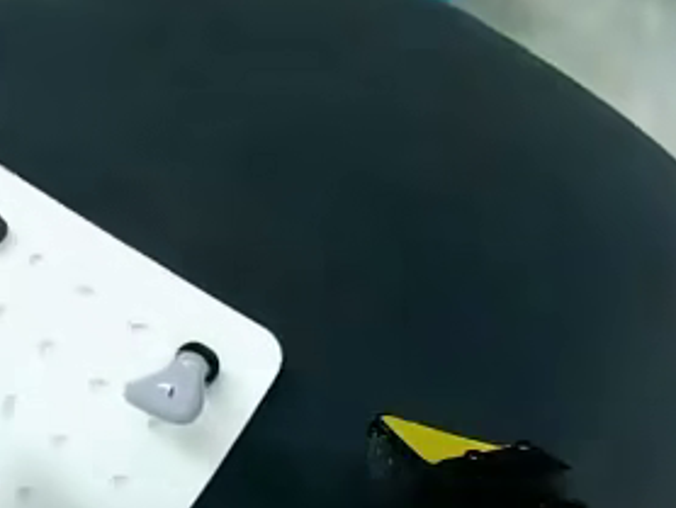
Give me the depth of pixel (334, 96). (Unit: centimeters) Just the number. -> 19.0
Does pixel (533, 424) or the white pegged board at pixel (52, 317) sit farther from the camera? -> pixel (533, 424)
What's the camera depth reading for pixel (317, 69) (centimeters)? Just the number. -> 19.3
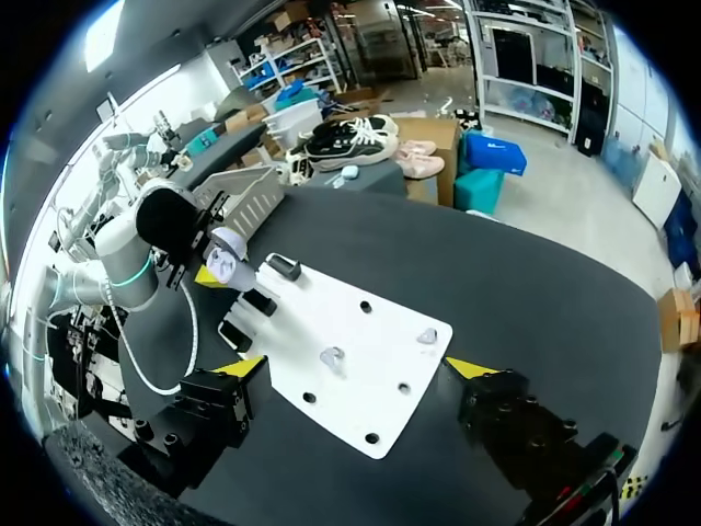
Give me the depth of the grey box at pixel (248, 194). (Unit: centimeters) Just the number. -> 38.3
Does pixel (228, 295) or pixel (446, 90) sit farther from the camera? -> pixel (446, 90)
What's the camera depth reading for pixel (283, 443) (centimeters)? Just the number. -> 20.7
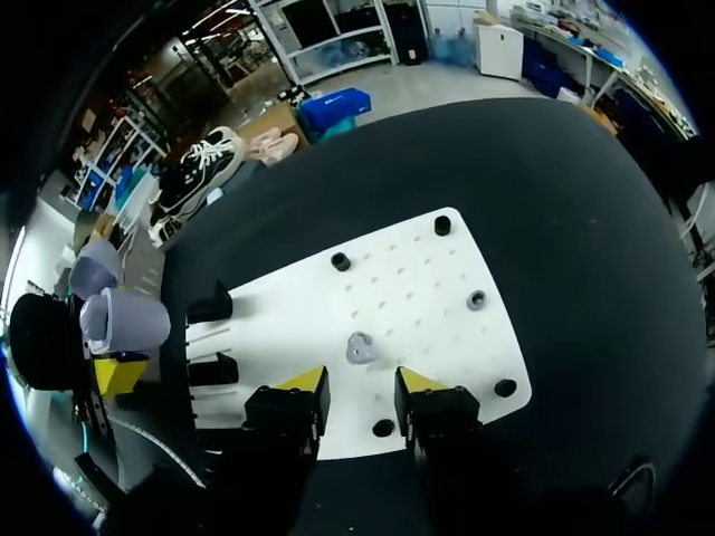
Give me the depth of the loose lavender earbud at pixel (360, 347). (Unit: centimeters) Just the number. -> 12.4
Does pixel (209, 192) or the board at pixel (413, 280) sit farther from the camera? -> pixel (209, 192)
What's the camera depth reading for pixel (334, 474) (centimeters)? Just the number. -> 13.3
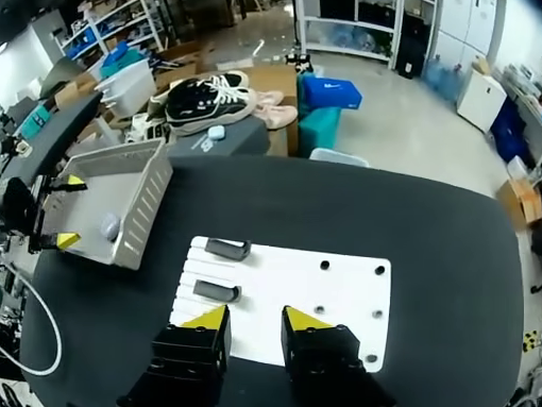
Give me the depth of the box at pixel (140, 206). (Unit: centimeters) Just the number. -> 32.3
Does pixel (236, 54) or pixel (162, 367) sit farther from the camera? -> pixel (236, 54)
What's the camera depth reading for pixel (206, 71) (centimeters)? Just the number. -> 214.2
